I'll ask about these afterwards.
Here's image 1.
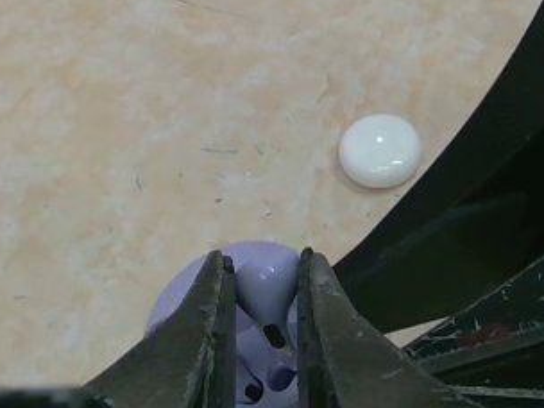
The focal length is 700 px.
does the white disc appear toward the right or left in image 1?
right

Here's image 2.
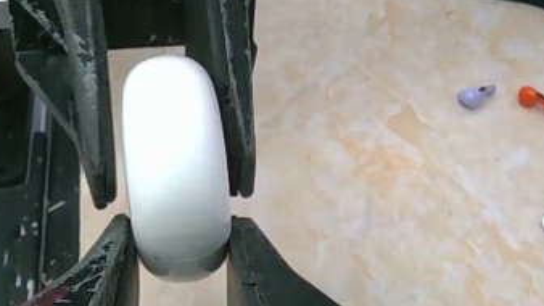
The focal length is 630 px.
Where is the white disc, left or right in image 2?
left

